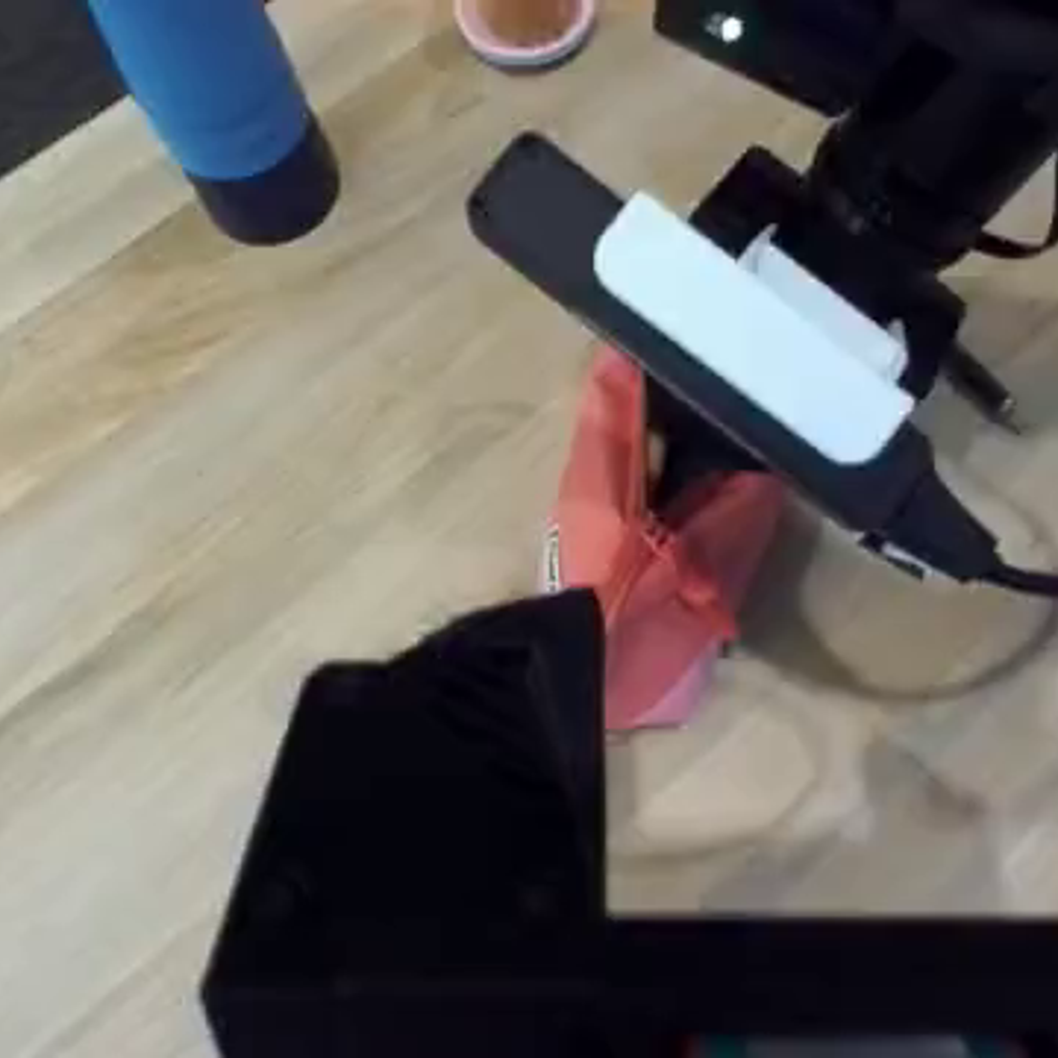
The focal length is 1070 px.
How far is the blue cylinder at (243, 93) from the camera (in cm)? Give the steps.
Real size: about 7.1 cm
Endpoints: (159, 136), (293, 69)
Apparent size = sqrt((293 - 159)^2 + (136 - 69)^2) = 150 px
Depth = focal length * real size / apparent size = 1070 * 7.1 / 150 = 50.6 cm
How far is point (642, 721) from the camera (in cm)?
46.5
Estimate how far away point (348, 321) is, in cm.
56.4
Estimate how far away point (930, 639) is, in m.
0.496
